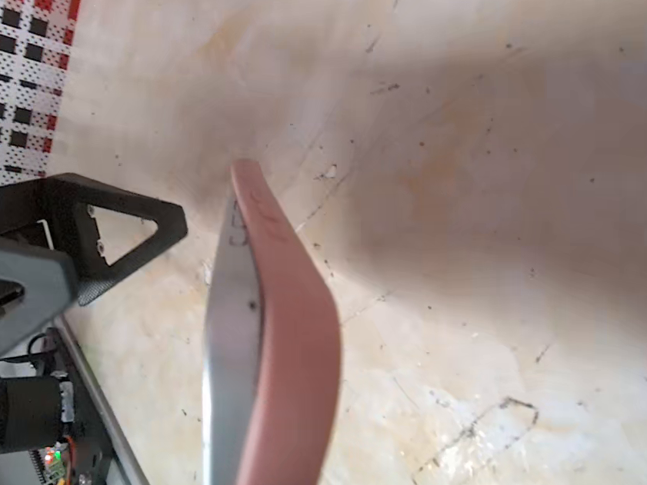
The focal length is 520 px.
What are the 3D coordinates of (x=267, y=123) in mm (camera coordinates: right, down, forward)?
(-35, -66, 300)

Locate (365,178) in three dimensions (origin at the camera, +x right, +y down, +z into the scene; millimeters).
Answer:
(17, -28, 245)

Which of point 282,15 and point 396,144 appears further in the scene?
point 282,15

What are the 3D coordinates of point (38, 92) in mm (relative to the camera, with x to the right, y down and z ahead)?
(-383, -189, 635)

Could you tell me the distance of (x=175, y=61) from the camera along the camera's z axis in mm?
390

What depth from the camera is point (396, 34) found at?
0.239 m

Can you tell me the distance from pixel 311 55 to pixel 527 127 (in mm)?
126

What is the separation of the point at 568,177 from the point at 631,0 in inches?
2.09

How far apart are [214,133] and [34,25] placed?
44.4 cm

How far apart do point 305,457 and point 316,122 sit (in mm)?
226

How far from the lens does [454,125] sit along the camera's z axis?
0.708 ft

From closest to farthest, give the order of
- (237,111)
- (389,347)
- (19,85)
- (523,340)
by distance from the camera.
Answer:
(523,340) → (389,347) → (237,111) → (19,85)

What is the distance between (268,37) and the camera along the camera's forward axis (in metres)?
0.306

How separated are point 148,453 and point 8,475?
39.0 cm

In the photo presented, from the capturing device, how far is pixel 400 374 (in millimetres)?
224

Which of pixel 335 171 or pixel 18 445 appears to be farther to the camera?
pixel 18 445

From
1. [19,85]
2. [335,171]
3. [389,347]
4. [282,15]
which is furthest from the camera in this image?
[19,85]

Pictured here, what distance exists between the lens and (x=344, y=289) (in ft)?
0.816

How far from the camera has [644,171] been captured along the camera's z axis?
0.171 metres

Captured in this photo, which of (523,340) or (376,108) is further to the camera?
(376,108)

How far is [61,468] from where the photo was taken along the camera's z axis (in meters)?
0.448

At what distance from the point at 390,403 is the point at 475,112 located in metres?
0.115

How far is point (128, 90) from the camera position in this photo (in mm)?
450
